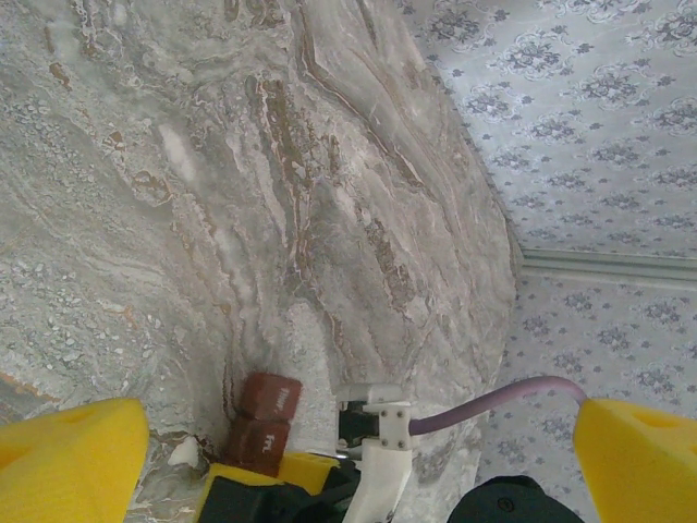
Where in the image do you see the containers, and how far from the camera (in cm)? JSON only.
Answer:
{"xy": [265, 420], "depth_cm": 28.1}

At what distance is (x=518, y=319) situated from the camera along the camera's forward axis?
0.837 m

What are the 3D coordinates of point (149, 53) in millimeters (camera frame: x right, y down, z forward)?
(-107, -110, 223)

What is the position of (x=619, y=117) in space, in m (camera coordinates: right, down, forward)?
(0.296, -0.162, 0.472)

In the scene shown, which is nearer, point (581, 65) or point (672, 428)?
point (672, 428)

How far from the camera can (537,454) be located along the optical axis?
72.8 centimetres

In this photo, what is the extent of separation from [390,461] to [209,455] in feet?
0.426

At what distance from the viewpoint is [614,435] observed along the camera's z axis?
0.273ft

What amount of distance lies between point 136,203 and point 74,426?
0.174m

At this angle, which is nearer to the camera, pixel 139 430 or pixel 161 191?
pixel 139 430

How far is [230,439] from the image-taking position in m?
0.283

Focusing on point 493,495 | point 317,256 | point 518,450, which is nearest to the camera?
point 493,495

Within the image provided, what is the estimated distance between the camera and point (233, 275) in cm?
27.8

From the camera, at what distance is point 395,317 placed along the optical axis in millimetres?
448

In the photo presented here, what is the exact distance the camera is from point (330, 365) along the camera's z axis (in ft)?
1.206

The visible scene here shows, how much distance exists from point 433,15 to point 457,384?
45.9cm

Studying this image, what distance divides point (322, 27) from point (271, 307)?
216 millimetres

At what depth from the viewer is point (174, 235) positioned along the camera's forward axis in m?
0.244
